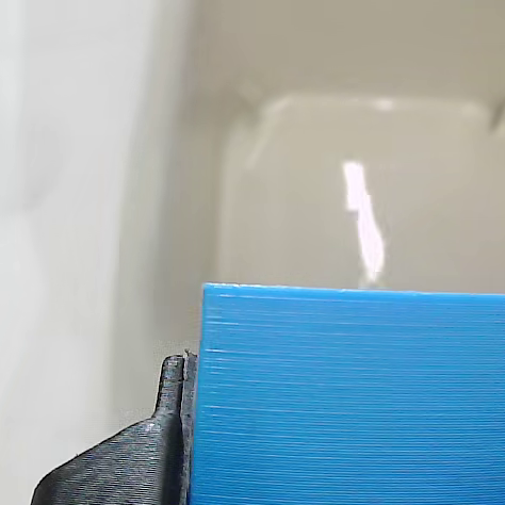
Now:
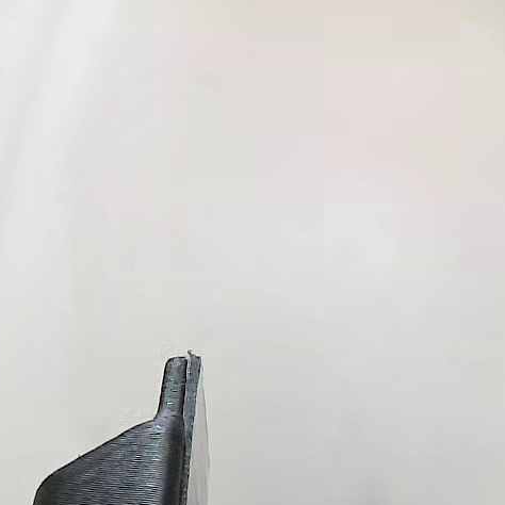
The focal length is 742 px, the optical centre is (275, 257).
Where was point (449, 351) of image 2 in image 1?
out of view
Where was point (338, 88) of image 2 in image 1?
out of view
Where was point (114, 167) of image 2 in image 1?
out of view
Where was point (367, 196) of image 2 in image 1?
out of view
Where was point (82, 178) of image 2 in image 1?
out of view
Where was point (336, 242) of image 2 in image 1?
out of view
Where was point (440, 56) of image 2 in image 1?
out of view
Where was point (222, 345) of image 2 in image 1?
out of view
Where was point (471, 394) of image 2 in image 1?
out of view
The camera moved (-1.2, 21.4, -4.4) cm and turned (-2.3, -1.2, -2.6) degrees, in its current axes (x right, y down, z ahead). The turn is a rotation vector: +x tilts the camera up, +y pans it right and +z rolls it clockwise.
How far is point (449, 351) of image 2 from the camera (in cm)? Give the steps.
In image 1: out of view, so can't triangulate
Depth ≈ 27.2 cm
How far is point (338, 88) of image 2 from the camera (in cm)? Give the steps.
In image 1: out of view, so can't triangulate
Depth ≈ 30.7 cm
